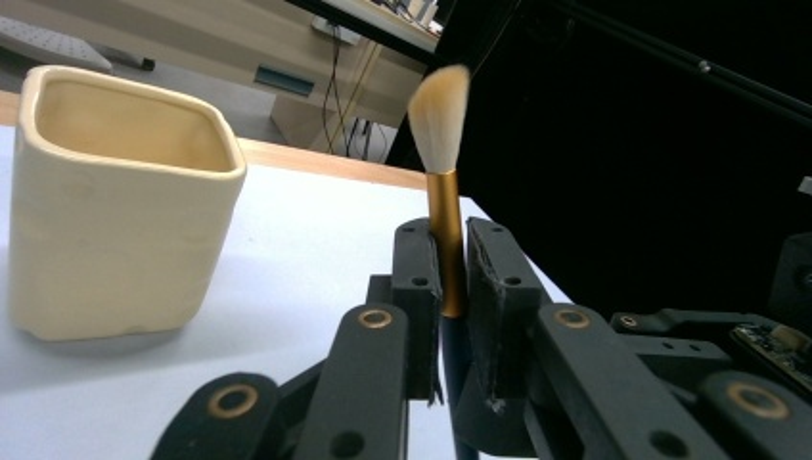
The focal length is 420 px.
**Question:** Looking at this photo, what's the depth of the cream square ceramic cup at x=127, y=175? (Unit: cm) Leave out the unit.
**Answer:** 16.0

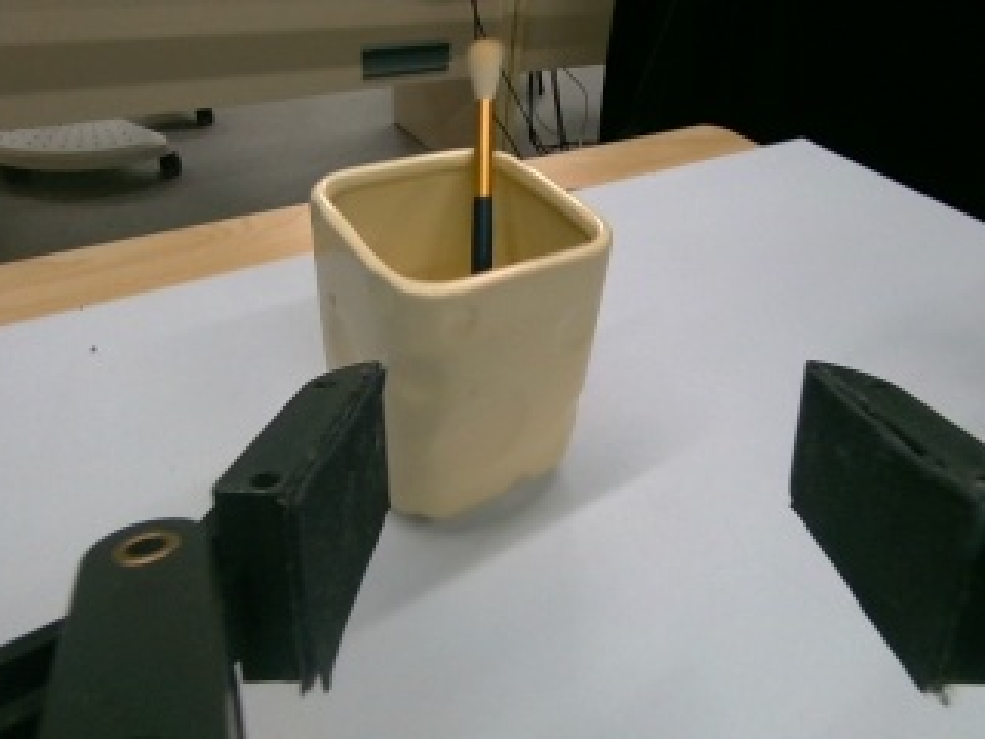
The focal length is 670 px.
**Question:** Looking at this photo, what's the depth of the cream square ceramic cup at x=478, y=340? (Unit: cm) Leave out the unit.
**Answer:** 19.8

